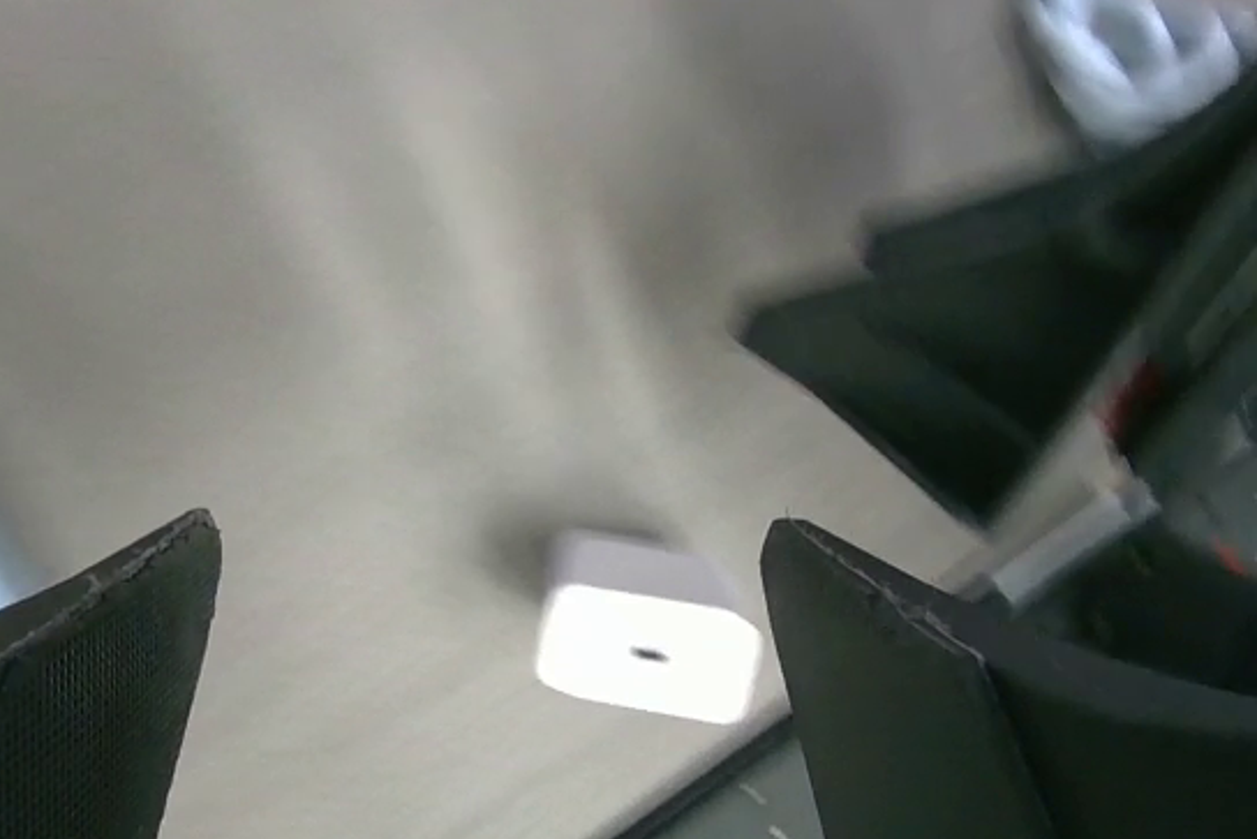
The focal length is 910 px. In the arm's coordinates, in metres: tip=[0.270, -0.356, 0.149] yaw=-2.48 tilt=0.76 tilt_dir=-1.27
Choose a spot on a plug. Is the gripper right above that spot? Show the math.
Plug: at (648, 650)
Going straight down, the gripper lands at: (360, 410)
Offset right in the picture ≈ 0.070 m
Offset up in the picture ≈ -0.063 m
Picture right, in the arm's axes = (cos(yaw), sin(yaw)) = (cos(-2.48), sin(-2.48)) = (-0.789, -0.614)
Picture up, in the arm's axes = (-sin(yaw), cos(yaw)) = (0.614, -0.789)
Move = offset right * picture right + offset up * picture up = 0.070 * (-0.789, -0.614) + (-0.063) * (0.614, -0.789) = (-0.094, 0.007) m
Target = tip + move = (0.270, -0.356) + (-0.094, 0.007) = (0.176, -0.349) m
Length of the move = sqrt((-0.094)^2 + 0.007^2) = 0.094 m
Lined up (within 0.02 m)? 0.094 >= 0.02, so no
